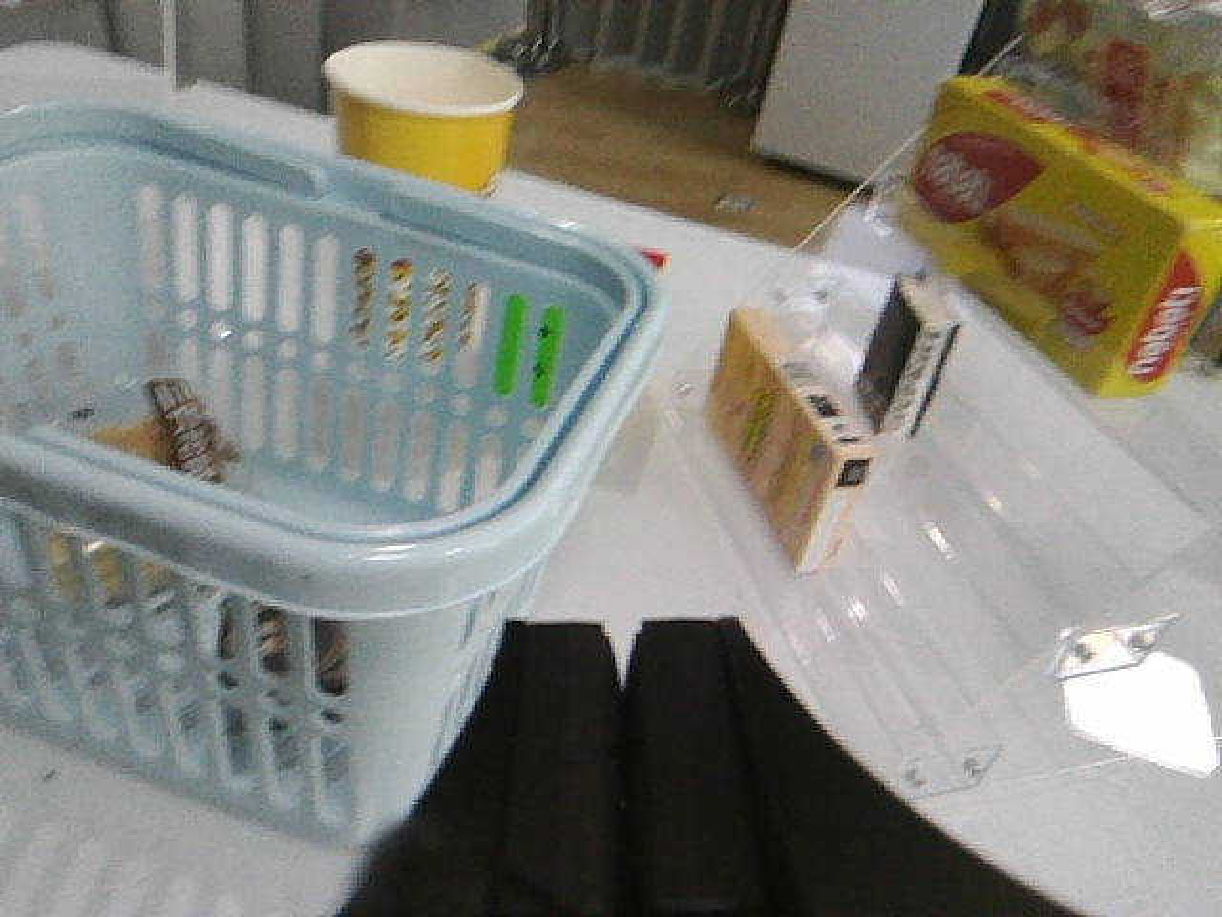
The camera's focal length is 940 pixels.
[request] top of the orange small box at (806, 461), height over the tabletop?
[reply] 87 mm.
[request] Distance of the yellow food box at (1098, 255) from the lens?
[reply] 437 mm.
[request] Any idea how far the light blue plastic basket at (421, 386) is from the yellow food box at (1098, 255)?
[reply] 323 mm.
